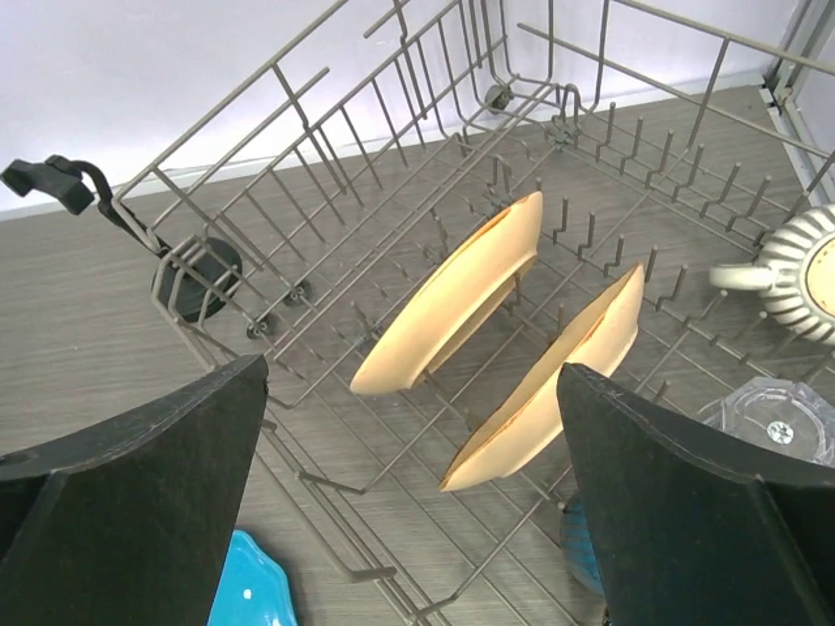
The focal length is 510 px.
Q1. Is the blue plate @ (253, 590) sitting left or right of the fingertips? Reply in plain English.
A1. The blue plate @ (253, 590) is positioned to the gripper's left.

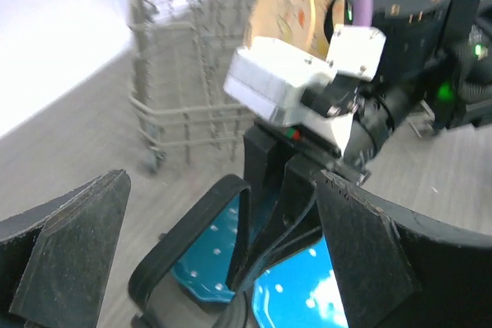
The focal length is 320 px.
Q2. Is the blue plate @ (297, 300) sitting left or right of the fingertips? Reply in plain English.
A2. The blue plate @ (297, 300) is positioned to the gripper's right.

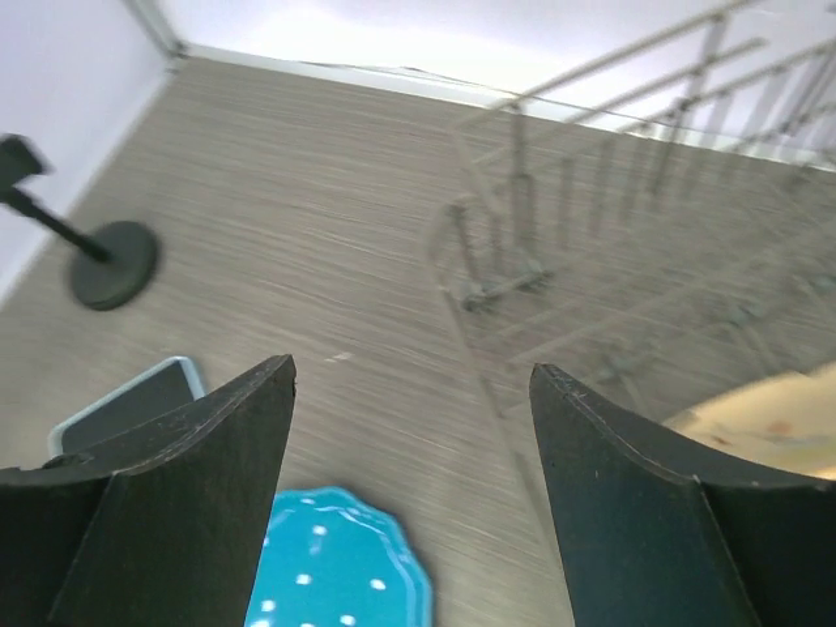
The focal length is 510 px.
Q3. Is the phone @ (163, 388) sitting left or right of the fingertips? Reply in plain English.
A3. The phone @ (163, 388) is positioned to the gripper's left.

